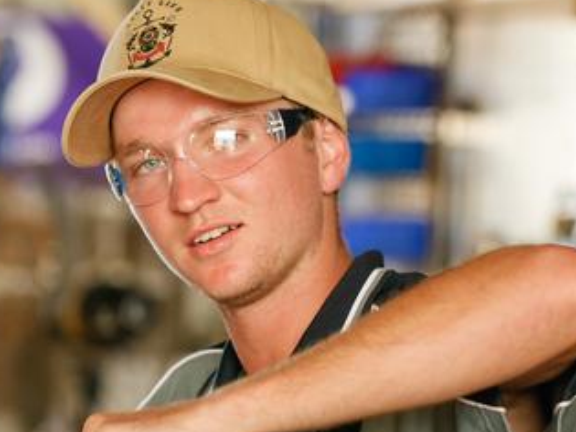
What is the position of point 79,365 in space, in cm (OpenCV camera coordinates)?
(-102, 73, 978)

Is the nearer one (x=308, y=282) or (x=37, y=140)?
(x=308, y=282)

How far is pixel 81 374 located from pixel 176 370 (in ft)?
24.2

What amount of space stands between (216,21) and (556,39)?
5580 mm

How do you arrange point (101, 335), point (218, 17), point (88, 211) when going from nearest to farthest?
point (218, 17)
point (101, 335)
point (88, 211)

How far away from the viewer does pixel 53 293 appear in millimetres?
9733

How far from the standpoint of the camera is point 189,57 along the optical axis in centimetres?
201

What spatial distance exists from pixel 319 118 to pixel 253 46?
0.15 m

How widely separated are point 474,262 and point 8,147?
907 centimetres

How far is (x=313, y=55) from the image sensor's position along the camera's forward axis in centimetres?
215

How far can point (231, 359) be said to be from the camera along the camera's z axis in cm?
225

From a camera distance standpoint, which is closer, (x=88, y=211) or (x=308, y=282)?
(x=308, y=282)

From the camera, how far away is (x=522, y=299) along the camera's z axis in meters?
1.64

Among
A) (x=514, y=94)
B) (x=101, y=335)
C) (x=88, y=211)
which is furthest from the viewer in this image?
(x=88, y=211)

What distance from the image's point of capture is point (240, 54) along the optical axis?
2.03 meters

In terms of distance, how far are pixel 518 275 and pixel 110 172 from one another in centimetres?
72

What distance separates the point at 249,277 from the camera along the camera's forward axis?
2078 mm

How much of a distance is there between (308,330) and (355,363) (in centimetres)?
49

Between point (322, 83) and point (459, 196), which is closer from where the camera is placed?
point (322, 83)

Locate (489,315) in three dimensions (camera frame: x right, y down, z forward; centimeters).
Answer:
(16, 8, 164)

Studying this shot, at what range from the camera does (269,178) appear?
2081mm

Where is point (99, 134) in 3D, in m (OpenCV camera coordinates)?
(-0.21, -0.09, 2.21)

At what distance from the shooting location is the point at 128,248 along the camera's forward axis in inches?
464
